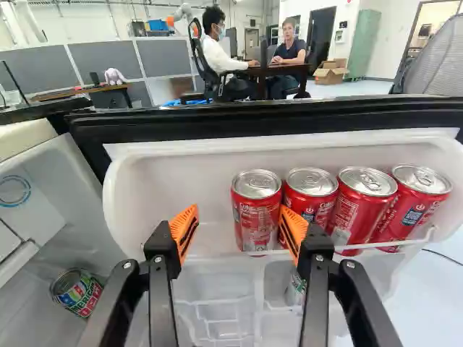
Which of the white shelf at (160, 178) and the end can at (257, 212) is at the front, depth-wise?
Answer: The end can is nearer the lens.
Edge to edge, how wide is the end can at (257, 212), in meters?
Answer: roughly 0.050 m
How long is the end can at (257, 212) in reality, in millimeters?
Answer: 99 mm or so.
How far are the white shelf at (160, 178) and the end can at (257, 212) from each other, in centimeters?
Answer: Looks like 12.6 cm.
